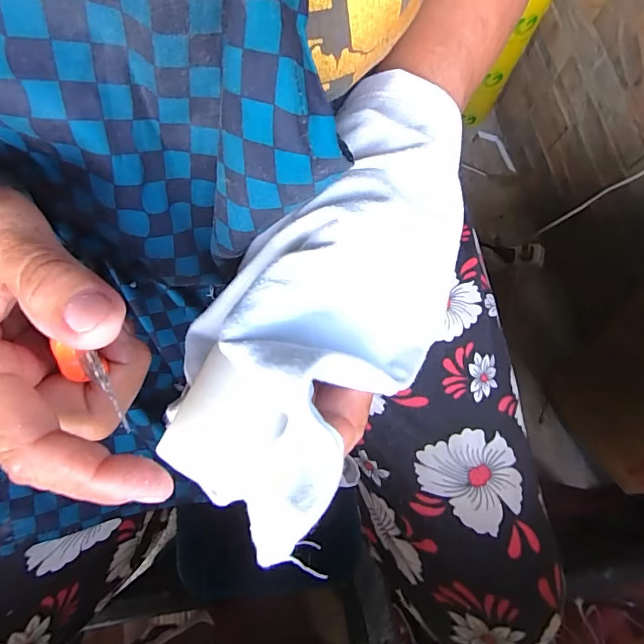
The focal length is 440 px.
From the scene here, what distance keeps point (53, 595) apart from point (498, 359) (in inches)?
12.82

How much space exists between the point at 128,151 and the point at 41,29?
0.044 metres

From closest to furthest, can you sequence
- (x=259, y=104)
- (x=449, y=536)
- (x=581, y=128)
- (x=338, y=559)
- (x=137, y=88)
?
(x=259, y=104)
(x=137, y=88)
(x=449, y=536)
(x=338, y=559)
(x=581, y=128)

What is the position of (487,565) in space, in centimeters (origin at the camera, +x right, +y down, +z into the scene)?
(9.3, 13.7, 24.6)

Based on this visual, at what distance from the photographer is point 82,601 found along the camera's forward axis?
30.0 centimetres

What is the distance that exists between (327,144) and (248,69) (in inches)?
1.21

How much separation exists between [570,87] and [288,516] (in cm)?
87.0

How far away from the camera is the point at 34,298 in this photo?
12.4 cm

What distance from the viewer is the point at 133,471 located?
0.141 metres

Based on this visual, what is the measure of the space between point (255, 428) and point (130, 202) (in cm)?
11.2

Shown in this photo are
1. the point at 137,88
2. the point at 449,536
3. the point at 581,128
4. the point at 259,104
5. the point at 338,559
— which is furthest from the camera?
the point at 581,128

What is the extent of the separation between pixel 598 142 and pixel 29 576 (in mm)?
893

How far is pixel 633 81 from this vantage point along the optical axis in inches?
24.48

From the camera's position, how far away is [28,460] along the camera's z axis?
0.130 m

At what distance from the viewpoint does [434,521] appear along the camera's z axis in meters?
0.260

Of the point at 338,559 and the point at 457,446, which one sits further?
the point at 338,559

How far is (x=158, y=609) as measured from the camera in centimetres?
52.5

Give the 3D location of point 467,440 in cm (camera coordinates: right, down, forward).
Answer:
(8.8, 7.1, 26.4)

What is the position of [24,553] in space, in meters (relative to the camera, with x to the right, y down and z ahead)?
(-0.181, 0.141, 0.267)

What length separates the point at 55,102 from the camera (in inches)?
5.99

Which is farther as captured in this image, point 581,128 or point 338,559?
point 581,128

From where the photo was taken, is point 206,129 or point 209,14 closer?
point 209,14

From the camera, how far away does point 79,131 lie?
16.0cm
